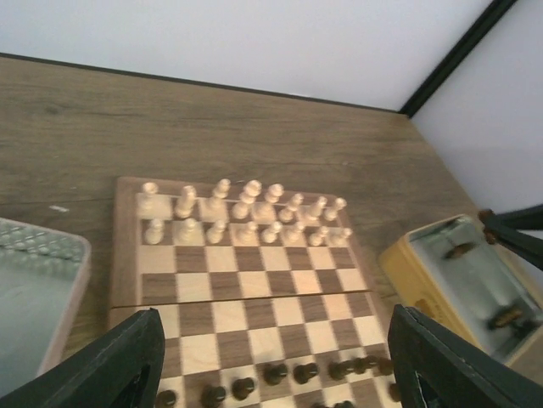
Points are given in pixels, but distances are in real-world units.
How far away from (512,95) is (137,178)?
2.400 ft

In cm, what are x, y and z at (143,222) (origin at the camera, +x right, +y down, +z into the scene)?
(-12.9, 1.5, 32.7)

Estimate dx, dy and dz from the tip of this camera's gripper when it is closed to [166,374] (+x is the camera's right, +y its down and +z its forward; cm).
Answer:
(-8.5, 9.5, 16.2)

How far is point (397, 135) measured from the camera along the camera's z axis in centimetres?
72.6

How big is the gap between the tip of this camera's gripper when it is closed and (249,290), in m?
0.24

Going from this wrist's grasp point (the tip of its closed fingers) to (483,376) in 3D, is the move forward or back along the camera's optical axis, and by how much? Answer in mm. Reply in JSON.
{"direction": "back", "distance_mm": 39}

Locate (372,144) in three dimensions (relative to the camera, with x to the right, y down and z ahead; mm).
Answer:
(193, -124, 659)

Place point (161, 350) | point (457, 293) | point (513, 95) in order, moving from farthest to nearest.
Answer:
point (513, 95)
point (457, 293)
point (161, 350)

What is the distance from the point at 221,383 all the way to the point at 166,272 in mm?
107

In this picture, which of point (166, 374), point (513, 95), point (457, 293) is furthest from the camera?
point (513, 95)

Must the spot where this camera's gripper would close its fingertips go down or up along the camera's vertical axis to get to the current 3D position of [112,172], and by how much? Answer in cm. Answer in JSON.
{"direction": "up", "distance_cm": 7.4}

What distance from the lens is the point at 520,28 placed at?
0.65 metres

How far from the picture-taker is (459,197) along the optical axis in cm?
67.5

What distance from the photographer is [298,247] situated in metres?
0.39

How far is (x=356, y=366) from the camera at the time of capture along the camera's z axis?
0.32 metres

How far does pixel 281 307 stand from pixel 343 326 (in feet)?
0.24

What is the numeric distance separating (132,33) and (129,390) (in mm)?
523

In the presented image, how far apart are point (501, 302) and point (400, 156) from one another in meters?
0.32

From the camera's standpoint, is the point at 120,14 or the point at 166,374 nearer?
the point at 166,374

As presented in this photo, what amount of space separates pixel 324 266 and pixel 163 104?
1.059 ft

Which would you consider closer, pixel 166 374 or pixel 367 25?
pixel 166 374

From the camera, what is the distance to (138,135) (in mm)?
425

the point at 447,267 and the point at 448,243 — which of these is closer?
the point at 447,267

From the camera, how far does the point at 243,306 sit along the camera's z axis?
316mm

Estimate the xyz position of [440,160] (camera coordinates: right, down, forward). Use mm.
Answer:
(373, -105, 743)

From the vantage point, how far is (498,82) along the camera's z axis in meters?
0.69

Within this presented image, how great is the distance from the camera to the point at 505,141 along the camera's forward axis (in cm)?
68.3
